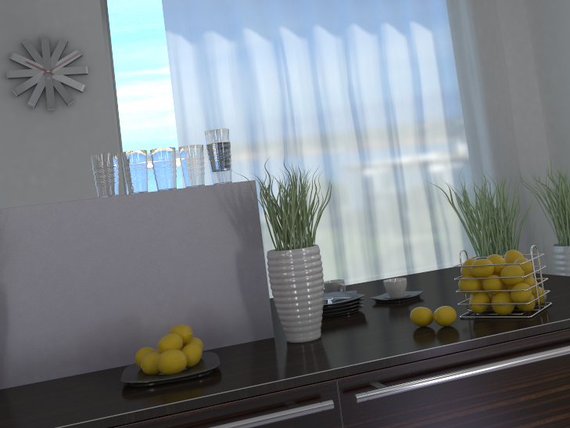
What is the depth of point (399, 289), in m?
2.319
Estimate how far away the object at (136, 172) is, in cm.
194.1
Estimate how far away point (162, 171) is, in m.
1.931
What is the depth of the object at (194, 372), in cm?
165.4
